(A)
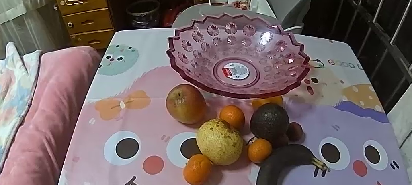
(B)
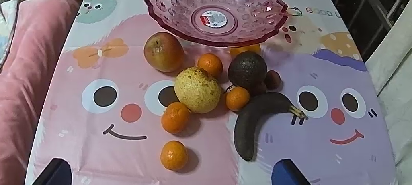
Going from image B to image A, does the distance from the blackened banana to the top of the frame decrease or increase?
Increase
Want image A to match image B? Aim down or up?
Down
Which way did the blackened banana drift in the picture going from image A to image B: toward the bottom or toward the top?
Toward the top
